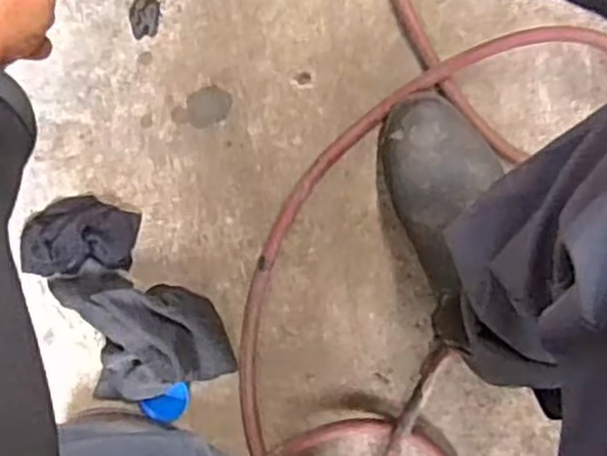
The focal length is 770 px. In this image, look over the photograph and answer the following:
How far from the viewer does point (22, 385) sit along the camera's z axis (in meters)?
0.276

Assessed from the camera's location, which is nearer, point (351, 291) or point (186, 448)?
point (186, 448)

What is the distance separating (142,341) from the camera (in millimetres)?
678

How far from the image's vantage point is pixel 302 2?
27.40 inches

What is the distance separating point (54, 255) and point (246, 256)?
176 millimetres

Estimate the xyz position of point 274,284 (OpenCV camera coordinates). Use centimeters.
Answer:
(-2.7, 5.2, 70.5)

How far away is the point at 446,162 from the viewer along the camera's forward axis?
0.659 metres

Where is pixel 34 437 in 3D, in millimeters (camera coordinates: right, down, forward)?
(-96, 75, 274)

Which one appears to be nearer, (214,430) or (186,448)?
(186,448)

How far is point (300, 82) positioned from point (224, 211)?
0.453ft

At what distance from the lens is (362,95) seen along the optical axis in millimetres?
699

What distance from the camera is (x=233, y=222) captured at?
704 mm

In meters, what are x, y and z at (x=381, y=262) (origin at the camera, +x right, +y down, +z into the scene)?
(0.072, 0.032, 0.703)

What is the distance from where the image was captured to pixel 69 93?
706 mm

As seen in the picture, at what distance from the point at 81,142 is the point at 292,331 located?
0.263 metres

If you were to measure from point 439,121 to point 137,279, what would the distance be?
30.8 centimetres

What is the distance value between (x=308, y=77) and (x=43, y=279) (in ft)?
1.011

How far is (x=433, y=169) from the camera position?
658 mm

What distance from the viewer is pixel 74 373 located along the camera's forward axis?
2.338ft

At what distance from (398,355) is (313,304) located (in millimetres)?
89

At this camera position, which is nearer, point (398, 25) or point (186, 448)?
point (186, 448)
